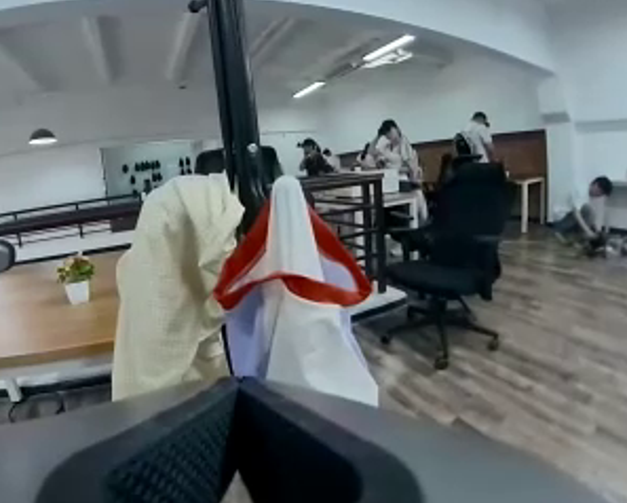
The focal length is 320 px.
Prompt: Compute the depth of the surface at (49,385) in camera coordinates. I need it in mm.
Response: 1307mm

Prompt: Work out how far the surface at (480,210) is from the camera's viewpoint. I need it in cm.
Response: 193.7cm

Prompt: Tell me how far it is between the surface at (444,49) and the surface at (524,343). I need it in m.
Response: 4.852m

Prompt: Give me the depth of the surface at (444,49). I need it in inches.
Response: 184.4in

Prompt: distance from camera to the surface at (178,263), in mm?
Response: 369mm

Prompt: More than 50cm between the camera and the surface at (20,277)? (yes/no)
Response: yes

